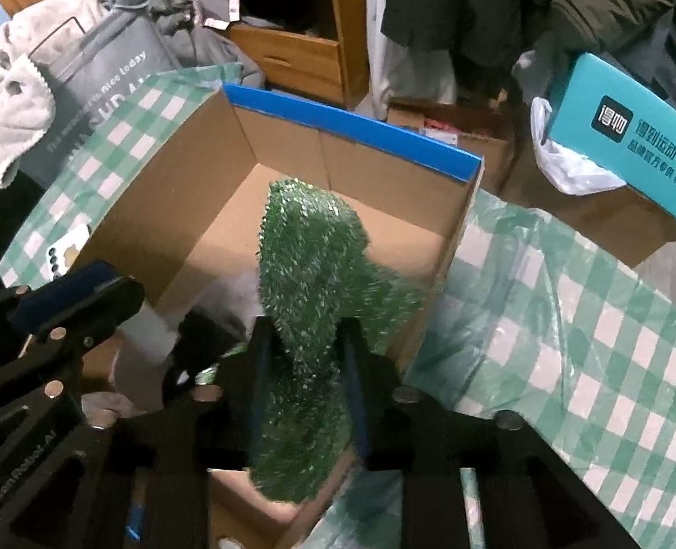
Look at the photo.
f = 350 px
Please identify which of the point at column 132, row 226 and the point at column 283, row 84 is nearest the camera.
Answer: The point at column 132, row 226.
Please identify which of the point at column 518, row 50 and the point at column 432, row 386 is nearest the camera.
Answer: The point at column 432, row 386.
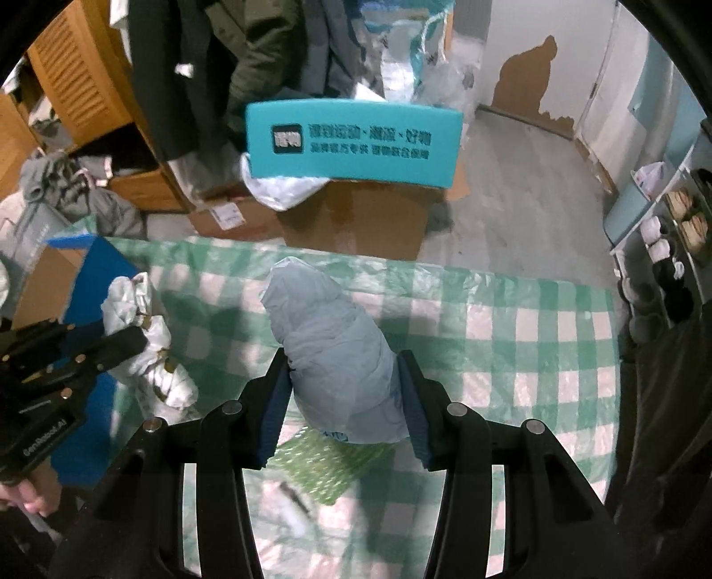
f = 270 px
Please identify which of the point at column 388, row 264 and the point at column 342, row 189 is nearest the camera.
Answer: The point at column 388, row 264.
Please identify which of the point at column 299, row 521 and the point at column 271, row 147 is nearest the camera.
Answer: The point at column 299, row 521.
